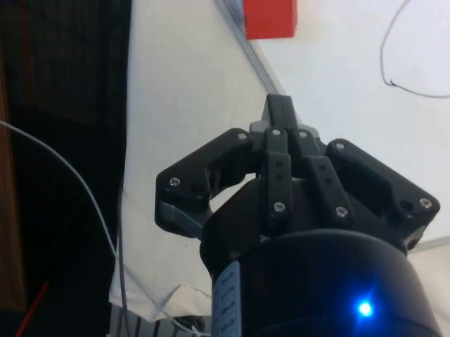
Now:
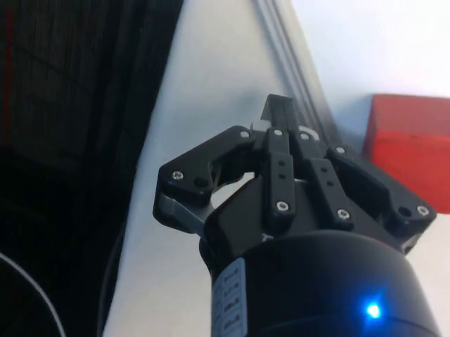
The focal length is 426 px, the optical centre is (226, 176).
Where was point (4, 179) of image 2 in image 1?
[32, 132]
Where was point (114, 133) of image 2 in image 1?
[120, 81]
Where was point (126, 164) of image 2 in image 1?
hidden
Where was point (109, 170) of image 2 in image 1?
[119, 115]
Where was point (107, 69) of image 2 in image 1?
[108, 23]
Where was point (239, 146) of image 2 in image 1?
moved
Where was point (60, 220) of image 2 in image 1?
[83, 165]
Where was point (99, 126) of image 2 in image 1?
[107, 75]
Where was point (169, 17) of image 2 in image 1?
out of view
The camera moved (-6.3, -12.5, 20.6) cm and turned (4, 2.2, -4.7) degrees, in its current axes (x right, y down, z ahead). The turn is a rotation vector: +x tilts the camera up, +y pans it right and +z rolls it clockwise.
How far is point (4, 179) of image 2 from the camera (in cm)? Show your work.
In image 1: (32, 132)
Lens distortion: small
Without the rotation = (32, 132) rotated by (-4, -2.2, 4.7) degrees = (16, 145)
Shift in y = 145 - 179 = -34 px
Pixels from centre = 145 - 176 = -31 px
Depth = (focal length * move down - pixels from centre * move ahead) / shift = (426 * (-12.5) - (-31) * 20.6) / (-34) = (-5325 - (-638.6)) / (-34) = -4686.4 / (-34) = 137.8 cm
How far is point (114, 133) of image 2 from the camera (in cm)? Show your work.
In image 1: (120, 81)
Lens distortion: small
Without the rotation = (120, 81) rotated by (-4, -2.2, 4.7) degrees = (111, 102)
Shift in y = 102 - 133 = -31 px
Pixels from centre = 102 - 176 = -74 px
Depth = (focal length * move down - pixels from centre * move ahead) / shift = (426 * (-12.5) - (-74) * 20.6) / (-31) = (-5325 - (-1524.4)) / (-31) = -3800.6 / (-31) = 122.6 cm
